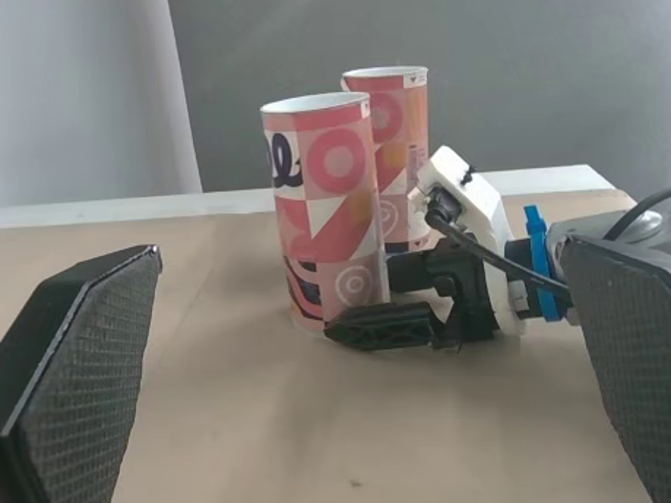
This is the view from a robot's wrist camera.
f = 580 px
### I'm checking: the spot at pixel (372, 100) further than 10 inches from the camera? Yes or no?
yes

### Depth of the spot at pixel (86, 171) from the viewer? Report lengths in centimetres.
90.3 centimetres

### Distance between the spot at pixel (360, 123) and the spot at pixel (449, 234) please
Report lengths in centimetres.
8.4 centimetres

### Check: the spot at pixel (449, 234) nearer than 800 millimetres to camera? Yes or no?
yes

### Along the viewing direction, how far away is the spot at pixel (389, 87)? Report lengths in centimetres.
41.4 centimetres

